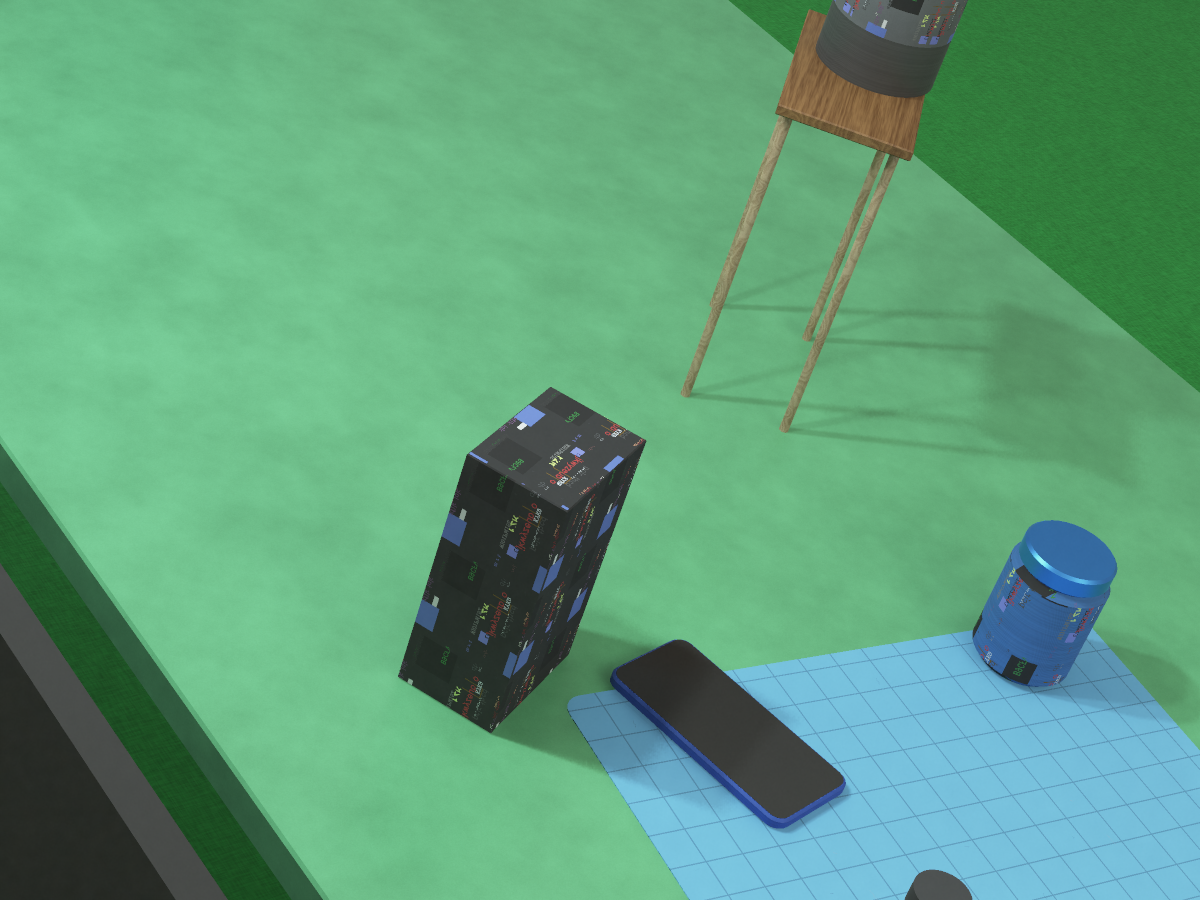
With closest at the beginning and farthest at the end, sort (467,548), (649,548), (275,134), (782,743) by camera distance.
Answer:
(467,548) < (782,743) < (649,548) < (275,134)

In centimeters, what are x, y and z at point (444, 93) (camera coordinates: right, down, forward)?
(-13.2, -30.4, 200.1)

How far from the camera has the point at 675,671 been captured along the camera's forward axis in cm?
146.6

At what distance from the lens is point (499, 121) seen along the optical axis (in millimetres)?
1988

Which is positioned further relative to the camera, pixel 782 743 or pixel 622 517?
pixel 622 517

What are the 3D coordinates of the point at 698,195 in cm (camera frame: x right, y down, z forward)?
(8.3, -21.5, 198.3)

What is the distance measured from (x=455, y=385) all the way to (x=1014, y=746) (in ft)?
1.52

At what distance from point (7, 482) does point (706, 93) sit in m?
0.88

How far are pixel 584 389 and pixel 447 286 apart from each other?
5.60 inches

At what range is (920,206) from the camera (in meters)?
2.08

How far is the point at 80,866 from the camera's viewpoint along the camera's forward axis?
1.03m

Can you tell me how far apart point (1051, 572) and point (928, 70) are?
369 millimetres

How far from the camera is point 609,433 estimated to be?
136.0cm

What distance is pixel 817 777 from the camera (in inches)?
56.07

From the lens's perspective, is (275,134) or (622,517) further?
(275,134)

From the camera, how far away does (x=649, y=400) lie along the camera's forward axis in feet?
5.63

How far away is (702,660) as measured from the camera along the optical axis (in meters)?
1.48
